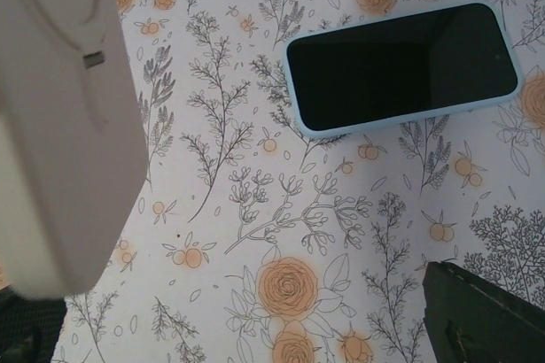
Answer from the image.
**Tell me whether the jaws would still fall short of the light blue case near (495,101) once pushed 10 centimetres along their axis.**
Yes.

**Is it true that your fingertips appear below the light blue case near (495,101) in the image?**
Yes.

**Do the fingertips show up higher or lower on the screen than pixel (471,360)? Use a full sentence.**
In the photo, the fingertips appear higher than pixel (471,360).

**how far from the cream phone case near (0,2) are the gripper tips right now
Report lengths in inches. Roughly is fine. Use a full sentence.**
The straight-line distance between the gripper tips and the cream phone case near (0,2) is 3 inches.

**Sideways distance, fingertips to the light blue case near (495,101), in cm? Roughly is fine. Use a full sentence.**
The horizontal offset in the image from the tool tip to the light blue case near (495,101) is 16 centimetres right.

